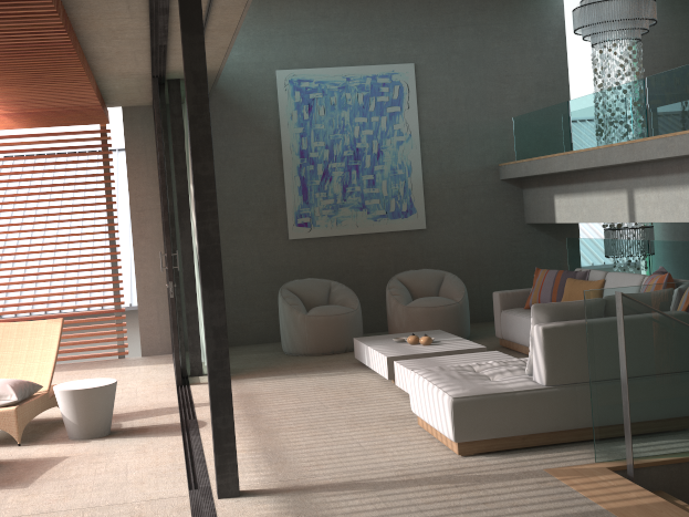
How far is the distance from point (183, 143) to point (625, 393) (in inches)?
219

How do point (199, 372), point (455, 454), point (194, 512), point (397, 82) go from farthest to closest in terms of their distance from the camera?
1. point (397, 82)
2. point (199, 372)
3. point (455, 454)
4. point (194, 512)

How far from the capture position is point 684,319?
18.6ft

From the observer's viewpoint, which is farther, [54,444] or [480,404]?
[54,444]

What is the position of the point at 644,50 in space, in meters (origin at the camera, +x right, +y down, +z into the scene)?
(3.86, -2.68, 12.66)

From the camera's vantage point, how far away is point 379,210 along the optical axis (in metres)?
12.0

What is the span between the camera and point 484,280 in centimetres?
1236

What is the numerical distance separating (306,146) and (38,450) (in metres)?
5.82

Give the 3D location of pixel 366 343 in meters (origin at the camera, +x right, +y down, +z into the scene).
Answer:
(0.21, 0.81, 9.36)

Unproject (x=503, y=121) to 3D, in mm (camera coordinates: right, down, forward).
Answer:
(2005, -1729, 12336)

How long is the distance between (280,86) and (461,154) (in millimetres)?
2419

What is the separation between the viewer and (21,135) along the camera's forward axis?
11.3 m

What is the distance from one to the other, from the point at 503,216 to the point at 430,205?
960mm

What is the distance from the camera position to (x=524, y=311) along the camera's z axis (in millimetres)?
9692

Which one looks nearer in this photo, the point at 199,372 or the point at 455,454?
the point at 455,454

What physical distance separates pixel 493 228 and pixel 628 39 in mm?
2808

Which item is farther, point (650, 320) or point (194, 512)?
point (650, 320)

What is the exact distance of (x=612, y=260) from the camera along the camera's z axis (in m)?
11.3

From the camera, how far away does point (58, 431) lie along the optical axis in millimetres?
7618

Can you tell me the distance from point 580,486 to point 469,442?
2.93 feet

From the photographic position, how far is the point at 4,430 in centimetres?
715

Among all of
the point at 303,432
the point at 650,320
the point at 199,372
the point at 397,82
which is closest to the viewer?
the point at 650,320

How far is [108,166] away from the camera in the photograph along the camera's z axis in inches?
452
